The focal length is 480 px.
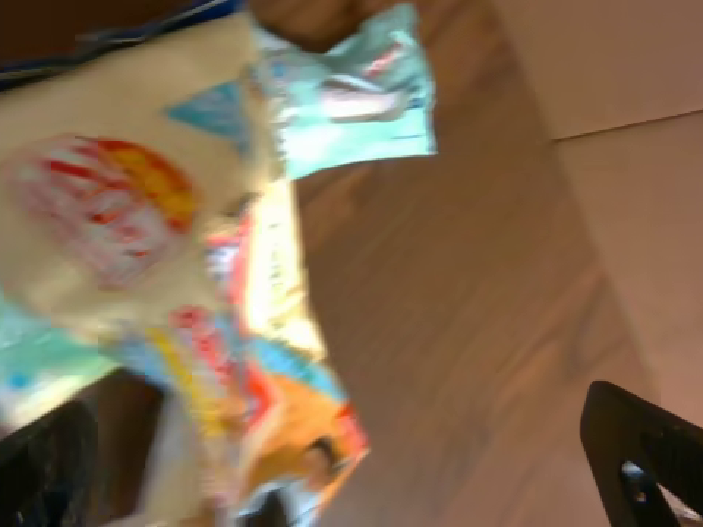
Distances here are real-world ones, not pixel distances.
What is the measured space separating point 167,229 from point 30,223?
0.101 ft

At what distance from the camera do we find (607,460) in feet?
0.292

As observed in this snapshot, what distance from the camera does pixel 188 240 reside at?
124 mm

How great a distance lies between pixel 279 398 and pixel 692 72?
0.335 meters

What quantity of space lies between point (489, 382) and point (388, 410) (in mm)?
87

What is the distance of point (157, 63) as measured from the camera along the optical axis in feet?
0.450

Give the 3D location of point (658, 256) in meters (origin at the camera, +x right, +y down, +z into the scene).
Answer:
(0.252, -0.005, 0.400)

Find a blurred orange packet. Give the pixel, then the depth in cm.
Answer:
(286,419), 18.3 cm

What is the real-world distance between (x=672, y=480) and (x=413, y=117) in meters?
0.205

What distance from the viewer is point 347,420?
0.222 meters

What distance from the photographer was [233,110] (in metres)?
0.153

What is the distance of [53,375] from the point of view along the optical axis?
15.1cm

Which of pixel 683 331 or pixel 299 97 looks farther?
pixel 683 331

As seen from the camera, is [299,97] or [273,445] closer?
[273,445]

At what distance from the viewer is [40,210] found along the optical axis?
105mm

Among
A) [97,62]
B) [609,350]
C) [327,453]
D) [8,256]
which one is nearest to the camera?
[8,256]

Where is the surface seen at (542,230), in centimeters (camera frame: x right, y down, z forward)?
(14.1, -2.4, 35.7)

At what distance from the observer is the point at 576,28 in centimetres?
33.6
